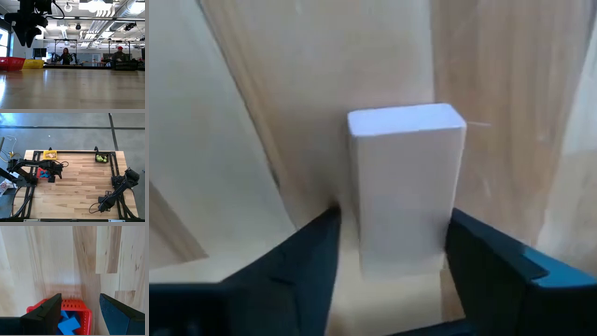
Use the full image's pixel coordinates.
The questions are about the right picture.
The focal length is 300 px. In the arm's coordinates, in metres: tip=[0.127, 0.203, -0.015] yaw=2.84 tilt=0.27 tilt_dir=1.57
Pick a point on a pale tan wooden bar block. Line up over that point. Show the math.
Pale tan wooden bar block: pixel (406, 177)
Spot straight below the gripper: (393, 220)
Offset right in the image ≈ 0.001 m
Offset up in the image ≈ 0.028 m
Image right, in the arm's axes = (cos(yaw), sin(yaw)) = (cos(2.84), sin(2.84)) = (-0.955, 0.297)
Image up, in the arm's axes = (-sin(yaw), cos(yaw)) = (-0.297, -0.955)
Move = offset right × image right + offset up × image up = 0.001 × (-0.955, 0.297) + 0.028 × (-0.297, -0.955) = (-0.009, -0.026) m
Goal = tip + move = (0.127, 0.203) + (-0.009, -0.026) = (0.118, 0.177) m
Length of the move = √((-0.009)² + (-0.026)²) = 0.028 m
Lined up before moving (within 0.02 m)? 0.028 ≥ 0.02, so no
